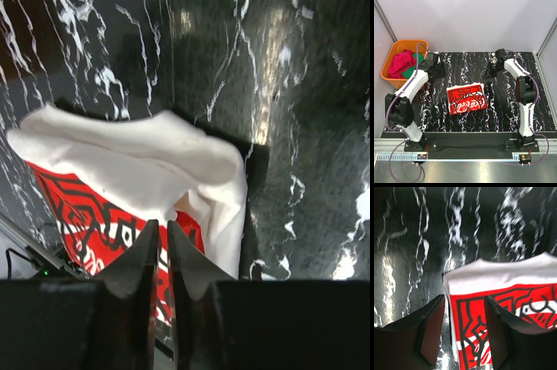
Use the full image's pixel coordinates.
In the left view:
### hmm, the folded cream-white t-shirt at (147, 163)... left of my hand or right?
left

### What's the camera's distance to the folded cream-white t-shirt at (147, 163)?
218 millimeters

